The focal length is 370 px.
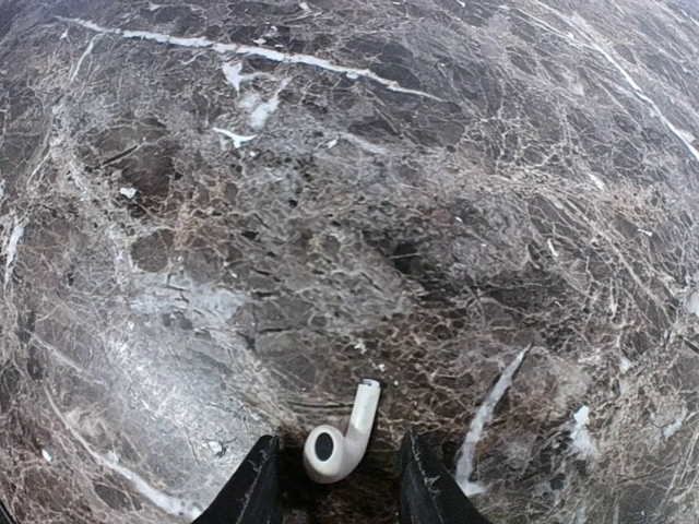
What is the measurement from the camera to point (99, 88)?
14.5cm

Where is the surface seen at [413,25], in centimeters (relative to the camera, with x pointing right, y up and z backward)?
(3.5, 11.1, -14.9)

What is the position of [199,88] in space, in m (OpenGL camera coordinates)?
(-0.059, 0.074, -0.139)

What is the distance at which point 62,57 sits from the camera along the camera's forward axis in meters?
0.158

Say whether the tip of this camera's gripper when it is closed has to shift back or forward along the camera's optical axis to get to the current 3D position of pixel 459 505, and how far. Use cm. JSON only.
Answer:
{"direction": "back", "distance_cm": 3.2}

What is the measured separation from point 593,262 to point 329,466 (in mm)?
110

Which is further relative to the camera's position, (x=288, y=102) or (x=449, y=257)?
(x=288, y=102)

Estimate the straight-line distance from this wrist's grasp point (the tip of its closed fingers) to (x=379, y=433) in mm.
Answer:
12

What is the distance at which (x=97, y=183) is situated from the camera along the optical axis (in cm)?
12.7

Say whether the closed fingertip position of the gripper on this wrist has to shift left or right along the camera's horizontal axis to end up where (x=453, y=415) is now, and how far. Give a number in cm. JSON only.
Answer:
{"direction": "right", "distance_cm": 3.3}

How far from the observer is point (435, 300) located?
0.109 meters

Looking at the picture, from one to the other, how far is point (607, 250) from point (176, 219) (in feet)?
0.507

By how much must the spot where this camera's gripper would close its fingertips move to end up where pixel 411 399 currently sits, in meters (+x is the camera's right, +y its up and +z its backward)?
(0.020, 0.013, -0.007)

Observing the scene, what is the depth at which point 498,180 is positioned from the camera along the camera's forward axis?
12.2 centimetres

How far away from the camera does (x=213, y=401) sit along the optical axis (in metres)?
0.102

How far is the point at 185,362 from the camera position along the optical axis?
0.346 feet

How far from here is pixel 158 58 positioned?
0.148 meters

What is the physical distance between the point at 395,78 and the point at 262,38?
2.56 inches

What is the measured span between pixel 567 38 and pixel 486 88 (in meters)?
0.078

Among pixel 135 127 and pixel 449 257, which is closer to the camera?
pixel 449 257

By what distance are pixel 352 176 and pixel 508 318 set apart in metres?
0.068

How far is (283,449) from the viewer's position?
9.7 cm

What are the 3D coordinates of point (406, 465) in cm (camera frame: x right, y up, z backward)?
(1.7, -5.2, -8.5)

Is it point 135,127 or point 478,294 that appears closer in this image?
point 478,294

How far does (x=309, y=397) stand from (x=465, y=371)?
0.046 m
